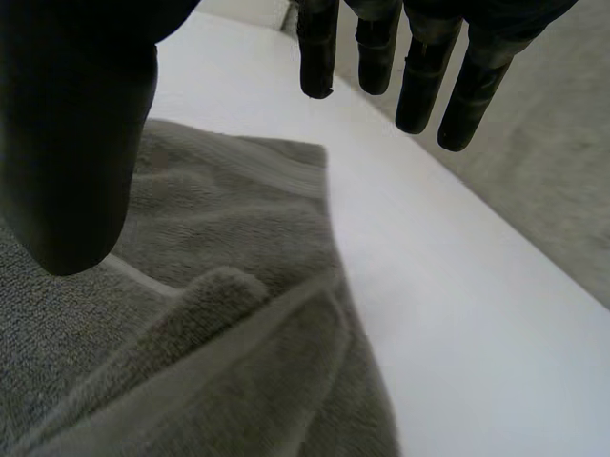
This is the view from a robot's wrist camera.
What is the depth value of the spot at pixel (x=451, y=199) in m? 0.586 metres or so.
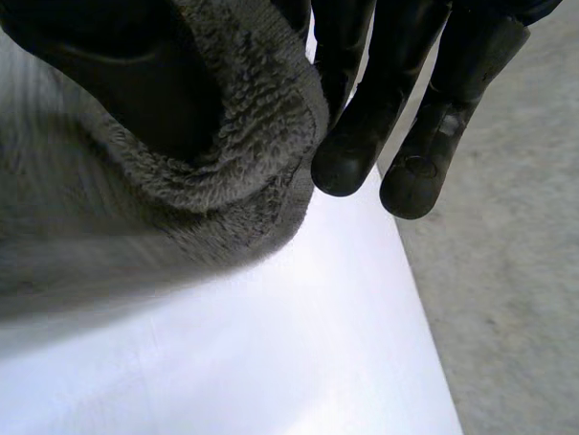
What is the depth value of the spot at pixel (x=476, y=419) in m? 0.666 metres or so.
